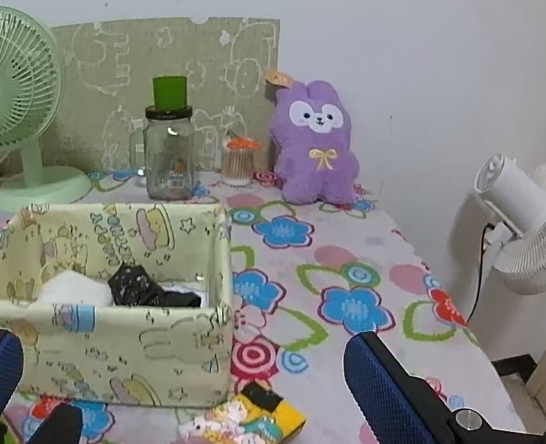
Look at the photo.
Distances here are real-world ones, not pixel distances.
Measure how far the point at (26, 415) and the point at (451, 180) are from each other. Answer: 33.6 in.
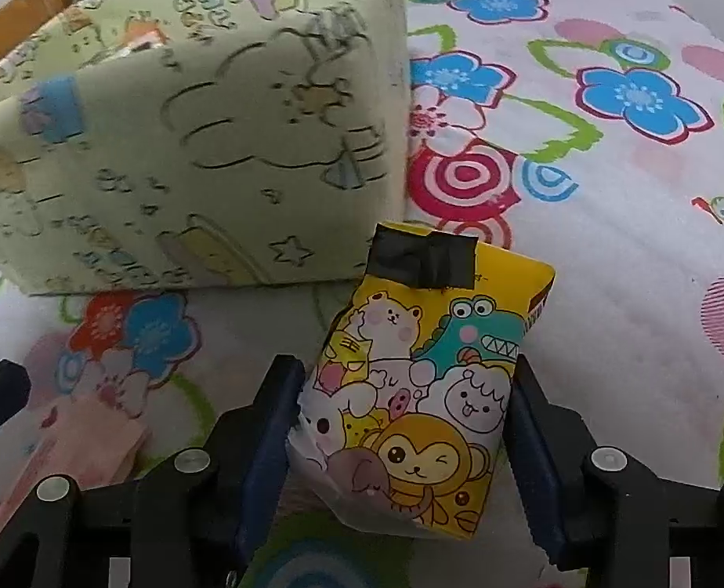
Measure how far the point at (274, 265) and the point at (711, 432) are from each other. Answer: 5.9 in.
